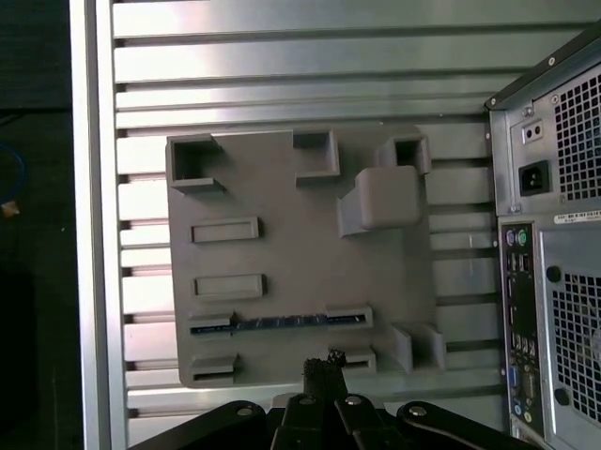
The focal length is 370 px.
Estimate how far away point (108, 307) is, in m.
0.310
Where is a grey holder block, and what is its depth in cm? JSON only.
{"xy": [420, 347], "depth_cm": 29.2}
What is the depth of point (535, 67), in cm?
25.5
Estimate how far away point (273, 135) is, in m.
0.311
